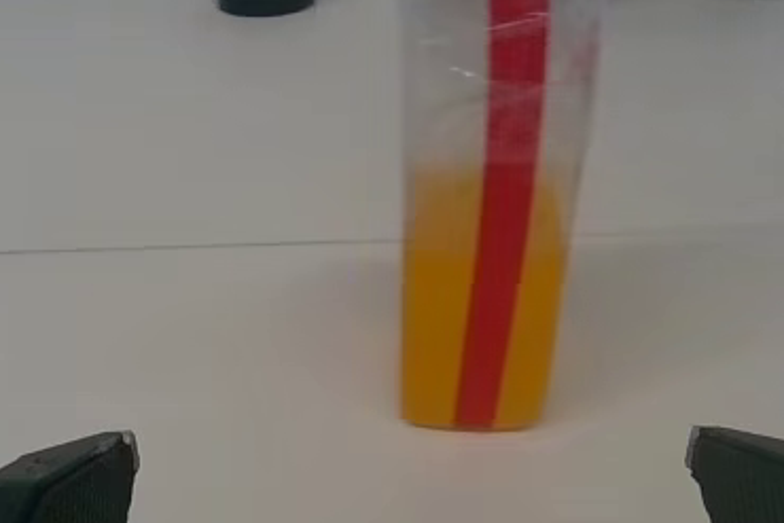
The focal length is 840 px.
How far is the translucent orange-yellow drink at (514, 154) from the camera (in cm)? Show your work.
Actual span ≈ 4.1 cm
Edge pixels: (403, 154), (585, 154)
Apparent span = 585 - 403 = 182 px
Distance from the camera = focal length · actual span / apparent span = 840 · 4.1 / 182 = 18.9 cm
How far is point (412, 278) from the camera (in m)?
0.202
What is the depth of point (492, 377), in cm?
21.9
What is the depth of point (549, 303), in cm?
20.5
